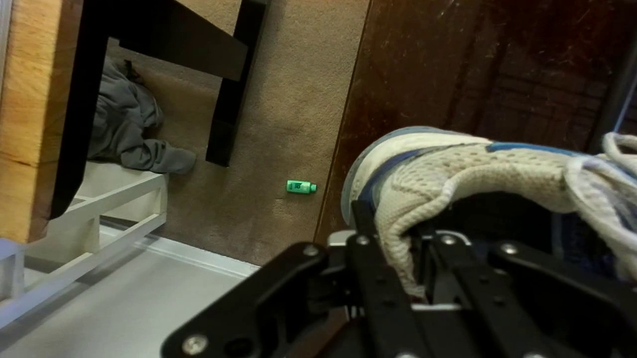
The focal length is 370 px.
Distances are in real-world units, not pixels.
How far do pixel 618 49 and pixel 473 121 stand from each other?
15.5 cm

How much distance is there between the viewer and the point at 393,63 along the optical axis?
391mm

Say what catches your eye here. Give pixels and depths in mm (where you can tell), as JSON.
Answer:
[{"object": "grey-and-blue sneaker", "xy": [473, 159], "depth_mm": 150}, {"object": "loose laces", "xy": [597, 189]}]

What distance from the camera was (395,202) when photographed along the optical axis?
0.145m

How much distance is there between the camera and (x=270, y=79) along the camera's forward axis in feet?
3.931

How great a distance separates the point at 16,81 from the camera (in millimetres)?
393

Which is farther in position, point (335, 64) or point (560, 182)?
point (335, 64)

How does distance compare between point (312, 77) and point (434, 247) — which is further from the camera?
point (312, 77)

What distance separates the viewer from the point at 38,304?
2.611ft

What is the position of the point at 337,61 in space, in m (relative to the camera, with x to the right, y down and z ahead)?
(0.051, -0.387, 1.174)

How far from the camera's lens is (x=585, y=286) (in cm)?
10.1

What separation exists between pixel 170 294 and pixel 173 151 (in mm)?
463

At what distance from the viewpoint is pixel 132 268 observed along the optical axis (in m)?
1.109

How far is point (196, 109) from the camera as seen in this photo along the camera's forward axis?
1.224 meters

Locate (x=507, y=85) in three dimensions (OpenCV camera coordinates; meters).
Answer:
(0.196, -0.102, 0.385)

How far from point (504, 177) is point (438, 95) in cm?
26.9

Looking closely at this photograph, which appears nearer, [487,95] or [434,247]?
[434,247]

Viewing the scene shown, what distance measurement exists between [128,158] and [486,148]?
127.2cm
